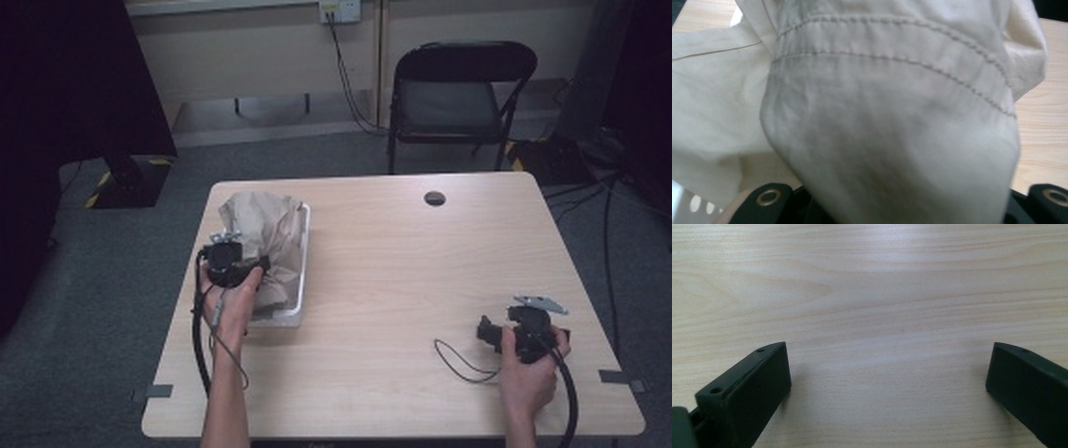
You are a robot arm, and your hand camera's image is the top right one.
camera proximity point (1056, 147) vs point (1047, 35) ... point (1056, 147)
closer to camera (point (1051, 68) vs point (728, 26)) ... point (728, 26)
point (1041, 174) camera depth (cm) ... 24.7
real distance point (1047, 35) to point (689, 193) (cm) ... 63.0
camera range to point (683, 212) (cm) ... 9.7
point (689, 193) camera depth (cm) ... 10.0
